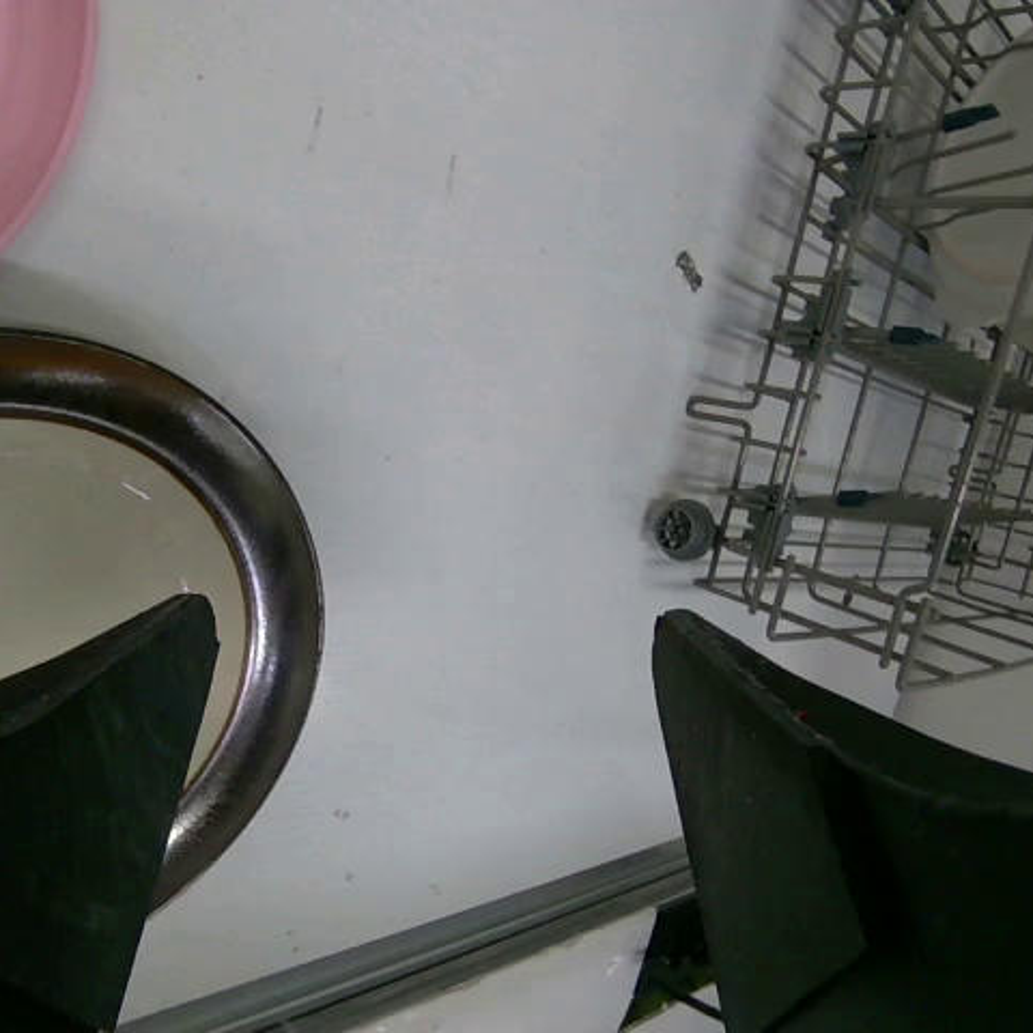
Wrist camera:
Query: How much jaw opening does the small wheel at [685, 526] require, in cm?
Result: 3.6
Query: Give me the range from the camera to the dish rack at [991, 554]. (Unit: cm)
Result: 78.6
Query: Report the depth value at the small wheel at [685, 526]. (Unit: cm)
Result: 48.1
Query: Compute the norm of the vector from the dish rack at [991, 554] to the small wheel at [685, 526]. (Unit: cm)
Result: 48.0
